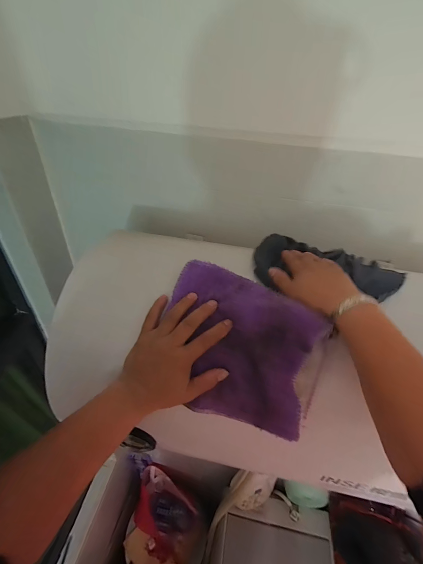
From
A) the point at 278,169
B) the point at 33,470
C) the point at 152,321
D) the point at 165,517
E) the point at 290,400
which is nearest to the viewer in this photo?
the point at 33,470

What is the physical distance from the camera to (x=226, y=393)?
0.318 metres

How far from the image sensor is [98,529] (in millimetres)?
1391

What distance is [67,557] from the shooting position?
1028 mm

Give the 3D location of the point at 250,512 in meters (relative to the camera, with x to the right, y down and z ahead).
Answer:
(0.192, 1.135, 1.275)

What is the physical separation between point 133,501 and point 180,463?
33.2 cm

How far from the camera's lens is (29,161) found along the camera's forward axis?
59.9cm

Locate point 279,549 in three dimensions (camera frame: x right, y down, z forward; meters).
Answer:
(0.314, 1.243, 1.202)

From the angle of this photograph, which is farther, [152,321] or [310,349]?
[152,321]

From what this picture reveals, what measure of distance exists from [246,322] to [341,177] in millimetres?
467

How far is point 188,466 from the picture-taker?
1535mm

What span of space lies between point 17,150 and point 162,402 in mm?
606

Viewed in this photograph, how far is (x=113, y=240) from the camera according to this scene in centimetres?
43.8

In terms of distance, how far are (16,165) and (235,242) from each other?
0.509 meters

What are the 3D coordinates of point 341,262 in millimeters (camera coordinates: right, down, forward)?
(207, -30, 421)

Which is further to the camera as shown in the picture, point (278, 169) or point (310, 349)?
point (278, 169)

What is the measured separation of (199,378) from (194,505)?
163.6cm

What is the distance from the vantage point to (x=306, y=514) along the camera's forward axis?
126.9 centimetres

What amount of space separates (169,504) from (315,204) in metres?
1.756

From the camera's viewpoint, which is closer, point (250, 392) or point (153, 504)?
point (250, 392)

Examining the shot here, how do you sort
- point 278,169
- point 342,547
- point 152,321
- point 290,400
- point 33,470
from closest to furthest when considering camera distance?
1. point 33,470
2. point 290,400
3. point 152,321
4. point 278,169
5. point 342,547

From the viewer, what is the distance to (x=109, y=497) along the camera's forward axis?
1447mm

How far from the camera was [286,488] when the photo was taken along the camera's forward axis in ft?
4.335
